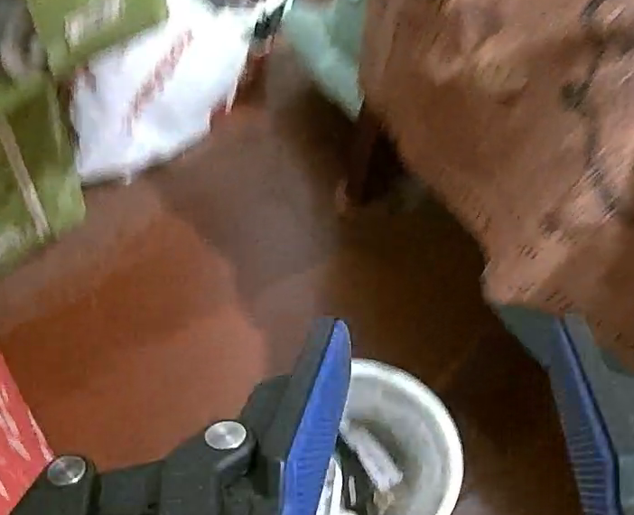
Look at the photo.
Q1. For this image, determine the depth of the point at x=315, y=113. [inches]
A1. 35.1 in

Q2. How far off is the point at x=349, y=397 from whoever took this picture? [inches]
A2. 21.6 in

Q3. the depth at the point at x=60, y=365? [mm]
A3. 661 mm

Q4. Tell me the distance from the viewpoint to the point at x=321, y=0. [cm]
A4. 101.8 cm

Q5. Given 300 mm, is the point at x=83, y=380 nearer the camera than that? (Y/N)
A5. N

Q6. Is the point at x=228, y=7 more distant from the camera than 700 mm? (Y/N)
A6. Y

